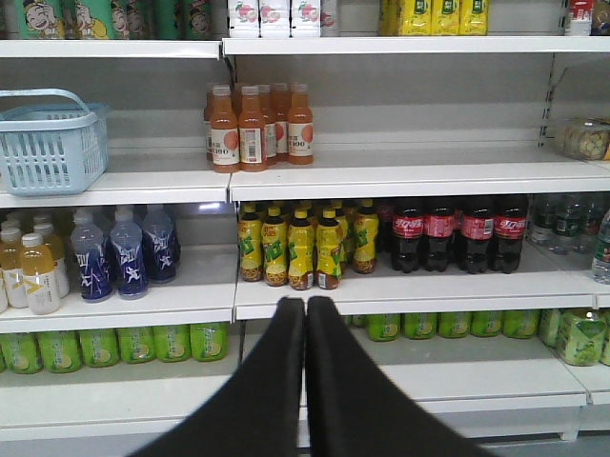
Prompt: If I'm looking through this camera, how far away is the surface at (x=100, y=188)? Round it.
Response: 39 inches or so.

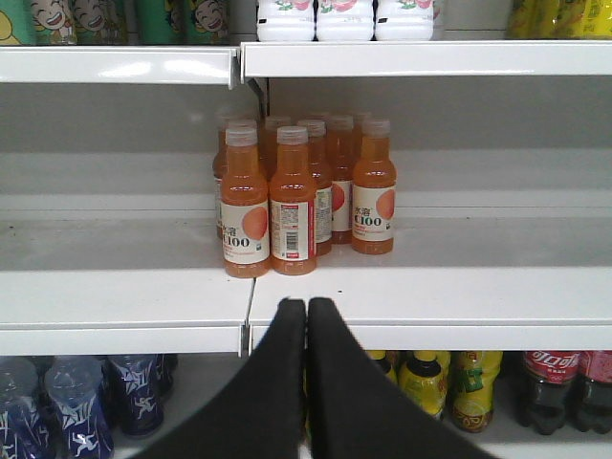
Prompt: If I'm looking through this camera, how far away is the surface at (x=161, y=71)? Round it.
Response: 17 inches or so.

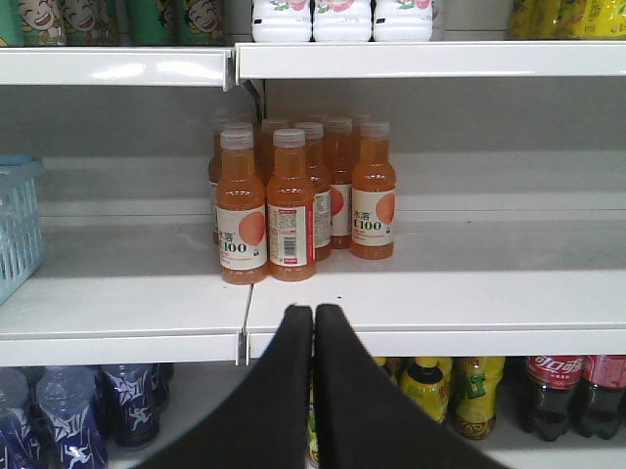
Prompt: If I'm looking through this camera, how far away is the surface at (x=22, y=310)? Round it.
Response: 23 inches or so.

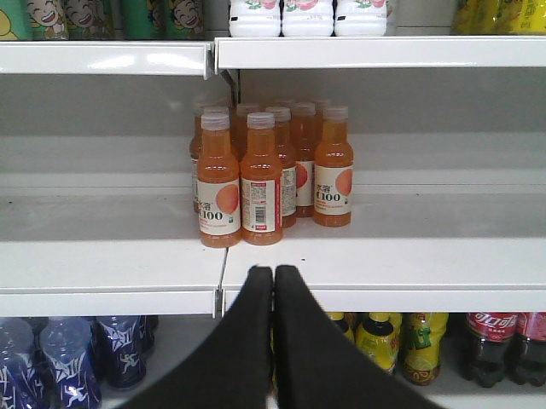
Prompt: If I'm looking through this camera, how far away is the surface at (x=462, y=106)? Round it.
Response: 32 inches or so.

